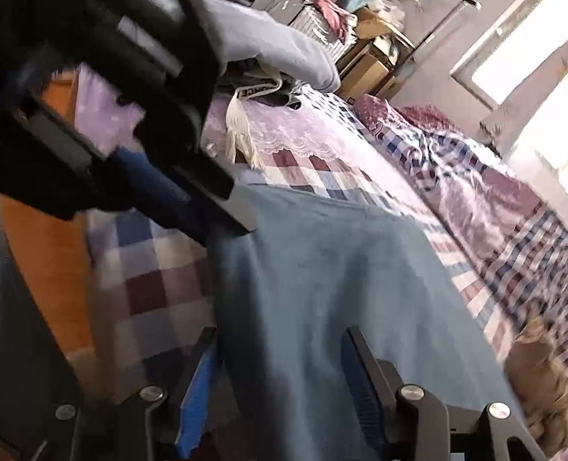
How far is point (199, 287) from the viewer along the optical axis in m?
0.179

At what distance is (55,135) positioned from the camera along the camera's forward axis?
0.092 meters

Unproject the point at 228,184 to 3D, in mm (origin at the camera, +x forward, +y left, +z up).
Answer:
(123, 23, 19)

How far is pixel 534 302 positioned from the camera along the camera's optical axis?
584mm

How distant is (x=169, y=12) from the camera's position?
2.75 inches

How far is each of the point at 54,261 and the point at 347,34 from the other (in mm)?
1347

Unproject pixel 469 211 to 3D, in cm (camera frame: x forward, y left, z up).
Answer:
(68.8, -48.0, 5.8)

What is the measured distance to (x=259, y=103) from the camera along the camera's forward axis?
1.100 ft

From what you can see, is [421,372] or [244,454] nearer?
[244,454]

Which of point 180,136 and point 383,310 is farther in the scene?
point 383,310

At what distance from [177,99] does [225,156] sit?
0.154 metres

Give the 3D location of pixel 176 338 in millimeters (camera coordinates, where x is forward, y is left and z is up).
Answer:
(153, 60, -58)

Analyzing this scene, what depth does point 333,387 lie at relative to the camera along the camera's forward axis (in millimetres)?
126

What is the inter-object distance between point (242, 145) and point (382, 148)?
0.638 meters

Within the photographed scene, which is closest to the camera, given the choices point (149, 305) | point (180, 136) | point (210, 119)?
point (180, 136)

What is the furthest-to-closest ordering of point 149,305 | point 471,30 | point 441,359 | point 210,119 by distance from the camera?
point 471,30 > point 210,119 > point 441,359 > point 149,305

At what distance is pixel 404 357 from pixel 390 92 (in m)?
1.655

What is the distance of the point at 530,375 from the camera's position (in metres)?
0.299

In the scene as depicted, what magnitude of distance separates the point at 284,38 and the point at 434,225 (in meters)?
0.477

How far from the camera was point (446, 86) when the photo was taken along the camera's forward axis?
4.405ft

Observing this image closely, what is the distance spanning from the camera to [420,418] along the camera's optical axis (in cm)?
5.9

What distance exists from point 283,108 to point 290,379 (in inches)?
13.00
